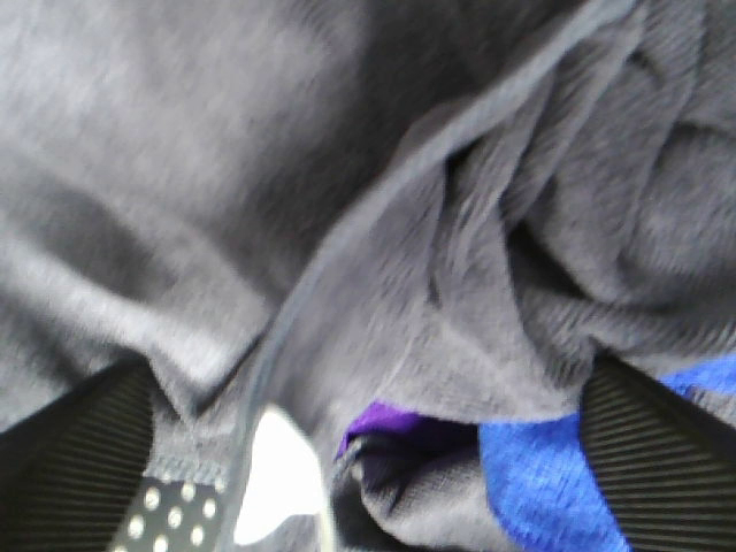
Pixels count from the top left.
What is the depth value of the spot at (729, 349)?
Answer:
Around 10.3 cm.
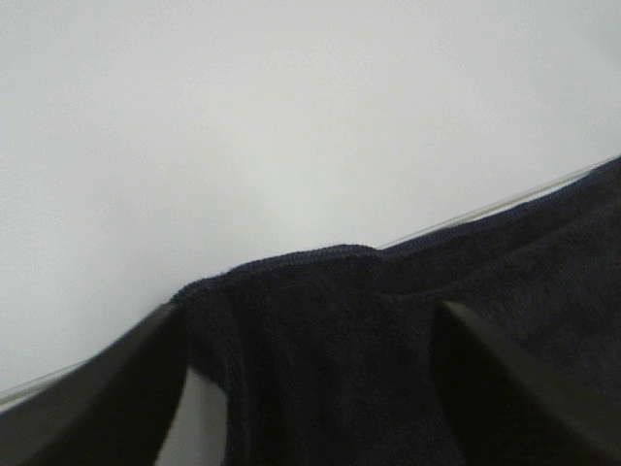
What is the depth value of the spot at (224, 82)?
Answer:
Around 26.7 cm.
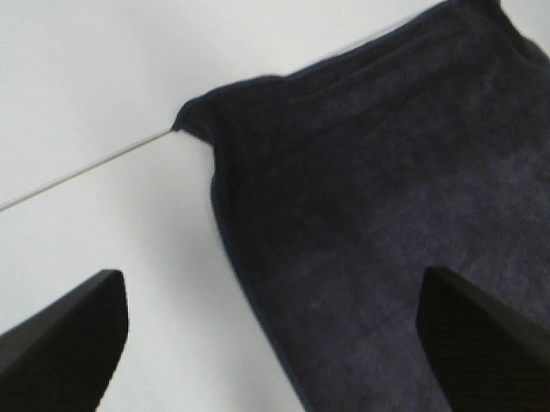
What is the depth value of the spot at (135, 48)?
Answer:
Around 35.0 cm.
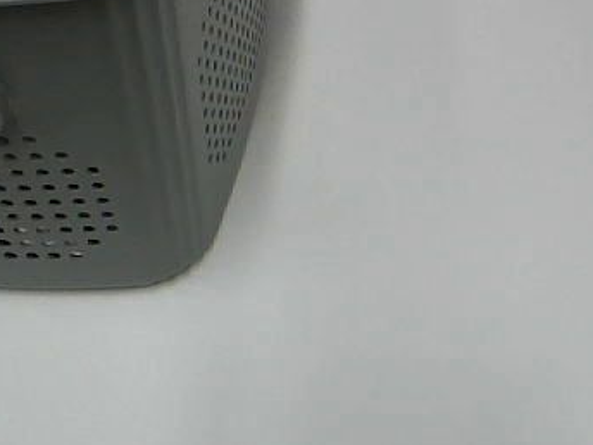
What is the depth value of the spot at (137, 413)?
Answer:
Around 38.7 cm.
